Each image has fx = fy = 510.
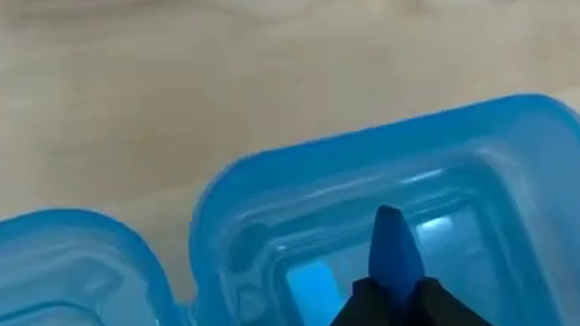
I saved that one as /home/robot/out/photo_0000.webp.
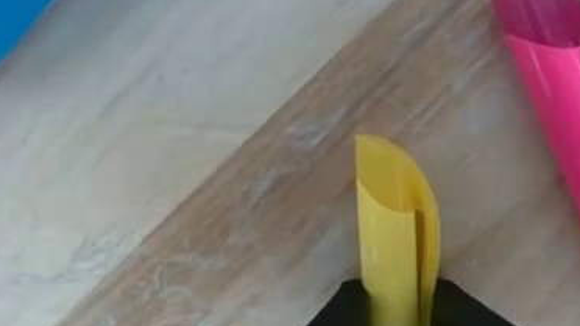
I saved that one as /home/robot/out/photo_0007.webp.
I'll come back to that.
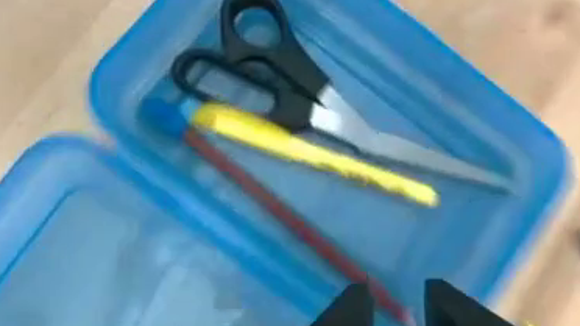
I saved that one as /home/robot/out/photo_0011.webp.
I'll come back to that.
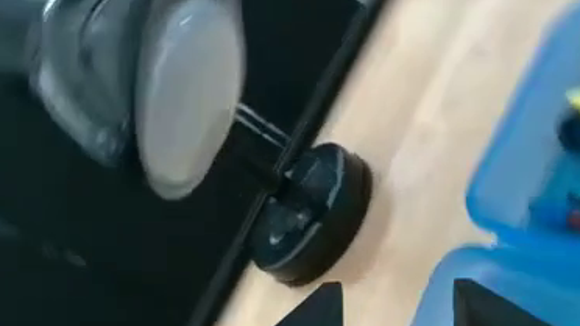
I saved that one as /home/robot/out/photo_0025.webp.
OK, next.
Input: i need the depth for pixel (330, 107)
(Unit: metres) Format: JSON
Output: {"estimate_m": 0.560}
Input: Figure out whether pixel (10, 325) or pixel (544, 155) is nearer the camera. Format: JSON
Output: {"estimate": "pixel (544, 155)"}
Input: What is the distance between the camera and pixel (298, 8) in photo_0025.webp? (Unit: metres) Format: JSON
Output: {"estimate_m": 0.640}
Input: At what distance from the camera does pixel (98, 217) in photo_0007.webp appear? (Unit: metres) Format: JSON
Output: {"estimate_m": 0.105}
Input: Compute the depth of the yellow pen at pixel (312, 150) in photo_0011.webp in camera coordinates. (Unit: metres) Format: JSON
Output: {"estimate_m": 0.264}
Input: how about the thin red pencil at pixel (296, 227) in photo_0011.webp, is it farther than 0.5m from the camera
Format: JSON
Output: {"estimate": false}
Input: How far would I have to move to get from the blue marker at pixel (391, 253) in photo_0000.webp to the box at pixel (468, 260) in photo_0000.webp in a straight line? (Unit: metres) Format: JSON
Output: {"estimate_m": 0.099}
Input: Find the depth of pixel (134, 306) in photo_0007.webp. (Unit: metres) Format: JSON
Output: {"estimate_m": 0.108}
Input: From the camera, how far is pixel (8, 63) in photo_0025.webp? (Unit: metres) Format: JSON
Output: {"estimate_m": 0.267}
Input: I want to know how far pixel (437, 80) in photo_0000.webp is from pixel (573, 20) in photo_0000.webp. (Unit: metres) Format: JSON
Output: {"estimate_m": 0.090}
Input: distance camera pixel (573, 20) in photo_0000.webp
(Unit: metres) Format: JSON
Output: {"estimate_m": 0.237}
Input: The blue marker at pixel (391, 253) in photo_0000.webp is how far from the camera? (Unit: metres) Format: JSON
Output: {"estimate_m": 0.095}
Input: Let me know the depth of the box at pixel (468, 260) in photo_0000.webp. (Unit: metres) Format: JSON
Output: {"estimate_m": 0.181}
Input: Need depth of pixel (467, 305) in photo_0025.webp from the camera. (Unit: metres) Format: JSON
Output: {"estimate_m": 0.089}
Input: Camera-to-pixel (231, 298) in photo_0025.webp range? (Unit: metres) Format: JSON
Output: {"estimate_m": 0.500}
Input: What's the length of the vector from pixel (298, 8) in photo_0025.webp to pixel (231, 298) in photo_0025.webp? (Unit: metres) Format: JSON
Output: {"estimate_m": 0.359}
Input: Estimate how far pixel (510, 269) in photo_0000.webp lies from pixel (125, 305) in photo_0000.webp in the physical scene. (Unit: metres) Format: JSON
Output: {"estimate_m": 0.136}
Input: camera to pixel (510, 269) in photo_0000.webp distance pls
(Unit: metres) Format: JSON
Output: {"estimate_m": 0.183}
